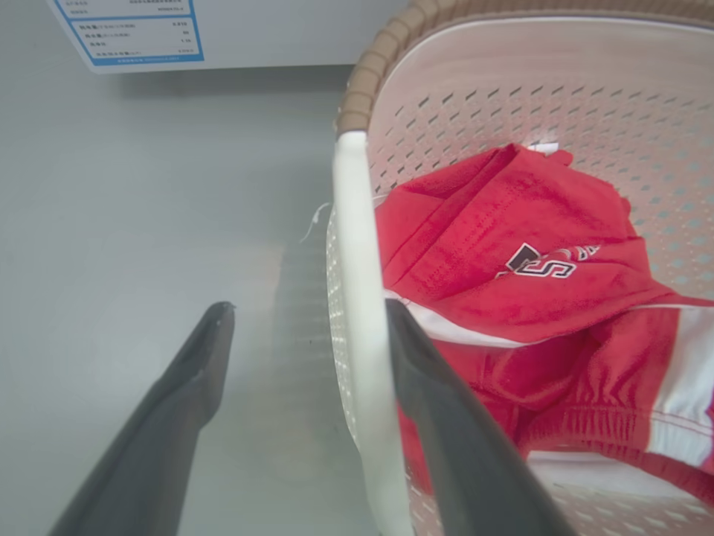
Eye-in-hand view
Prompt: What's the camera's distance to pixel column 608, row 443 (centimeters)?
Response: About 16.6 cm

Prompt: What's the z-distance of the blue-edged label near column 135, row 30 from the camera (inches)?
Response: About 7.6 in

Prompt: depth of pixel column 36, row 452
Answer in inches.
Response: About 7.7 in

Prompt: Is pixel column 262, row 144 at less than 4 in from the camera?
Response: No

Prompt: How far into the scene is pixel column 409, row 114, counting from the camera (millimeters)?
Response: About 183 mm

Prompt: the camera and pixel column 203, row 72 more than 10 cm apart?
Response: Yes

